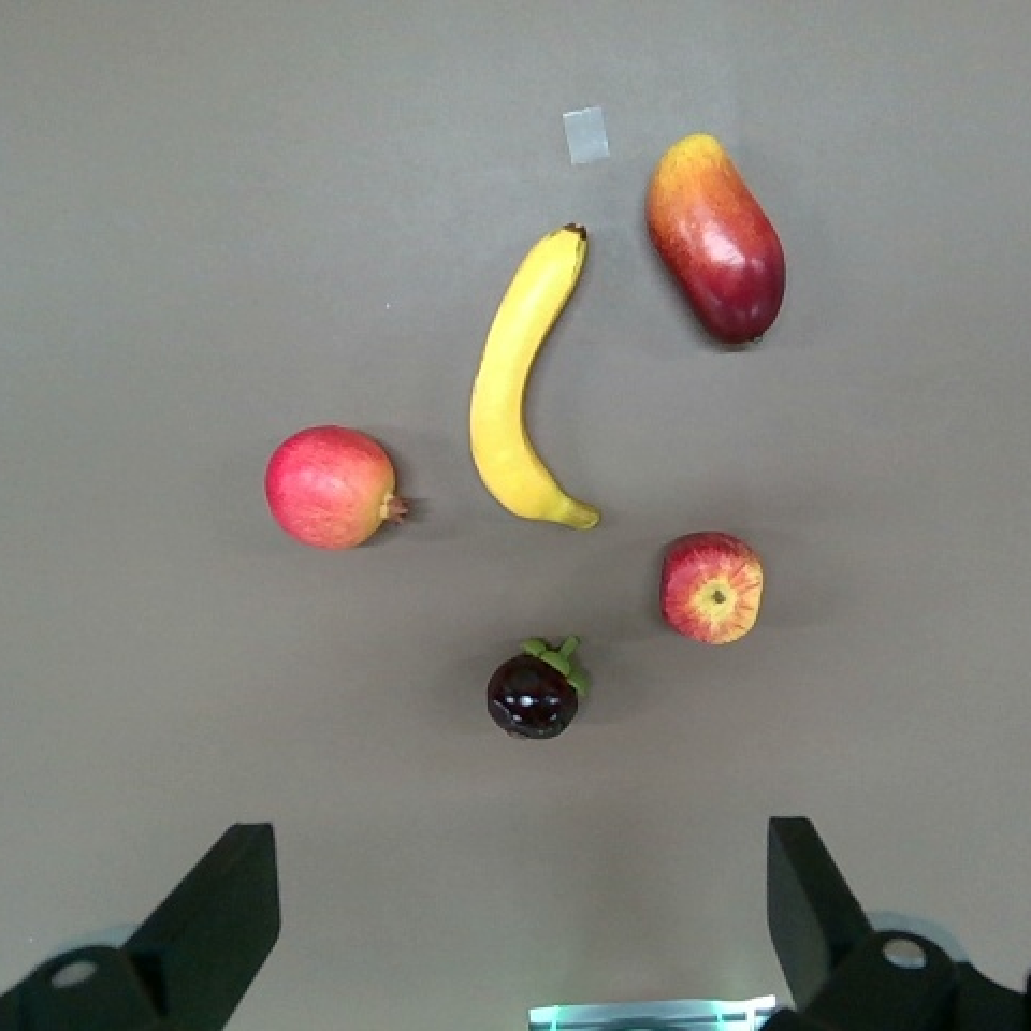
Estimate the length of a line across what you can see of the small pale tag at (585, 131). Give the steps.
Actual span: about 3.0 cm
Opposite edges: (582, 111), (591, 161)
Apparent span = sqrt((591 - 582)^2 + (161 - 111)^2) = 51 px
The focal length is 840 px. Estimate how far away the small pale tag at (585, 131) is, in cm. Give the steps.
Distance from the camera = focal length * actual span / apparent span = 840 * 3.0 / 51 = 49.4 cm
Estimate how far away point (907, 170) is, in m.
0.51
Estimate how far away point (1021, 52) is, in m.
0.49
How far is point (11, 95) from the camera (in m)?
0.51
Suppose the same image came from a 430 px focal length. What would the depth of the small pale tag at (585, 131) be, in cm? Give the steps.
Distance from the camera = focal length * actual span / apparent span = 430 * 3.0 / 51 = 25.3 cm
